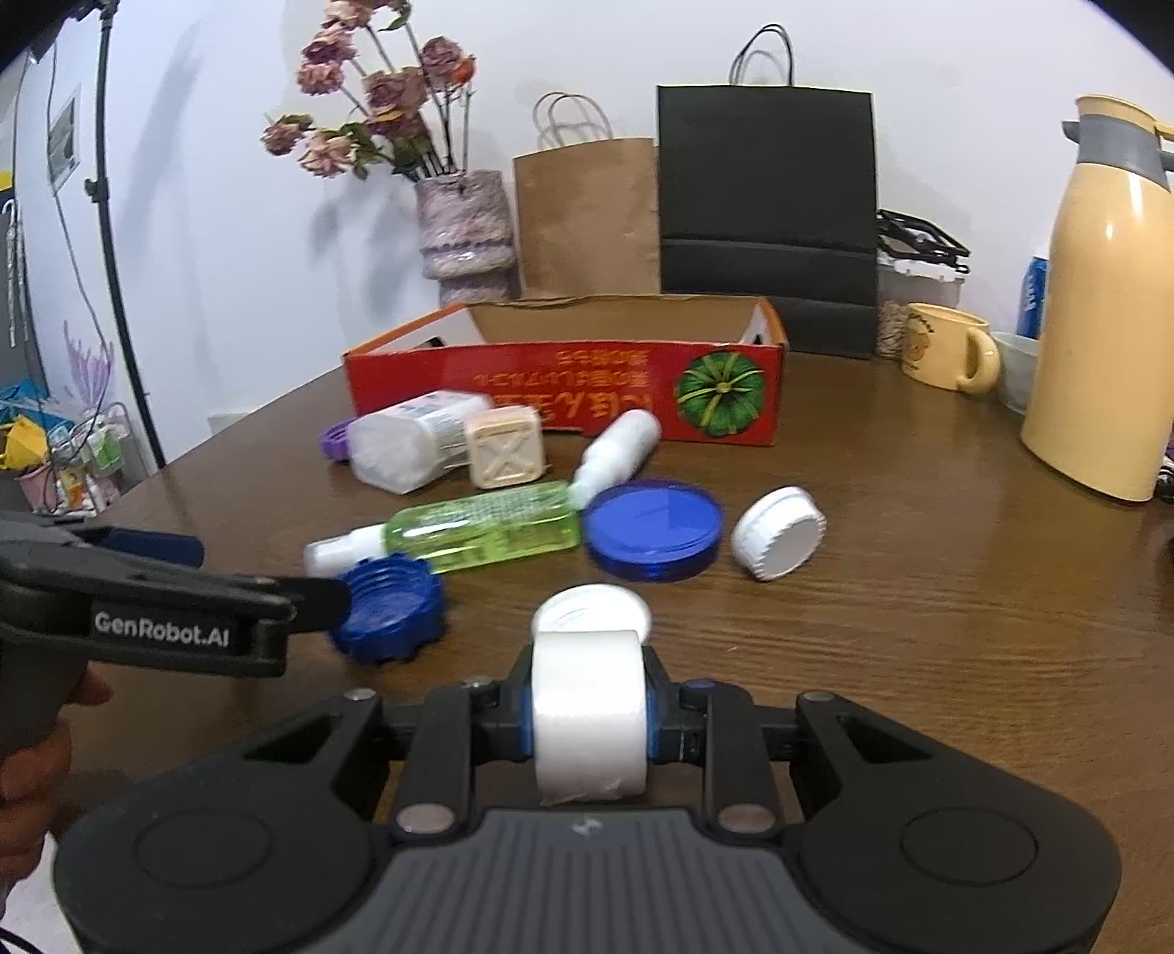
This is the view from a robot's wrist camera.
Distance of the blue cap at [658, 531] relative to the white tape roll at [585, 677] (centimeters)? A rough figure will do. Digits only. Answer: 15
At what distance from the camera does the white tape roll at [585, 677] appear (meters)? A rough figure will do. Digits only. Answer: 0.11
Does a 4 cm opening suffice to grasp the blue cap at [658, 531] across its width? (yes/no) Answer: no
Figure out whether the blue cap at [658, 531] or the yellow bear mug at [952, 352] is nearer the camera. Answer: blue cap
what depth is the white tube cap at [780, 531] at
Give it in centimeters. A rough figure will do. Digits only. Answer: 21
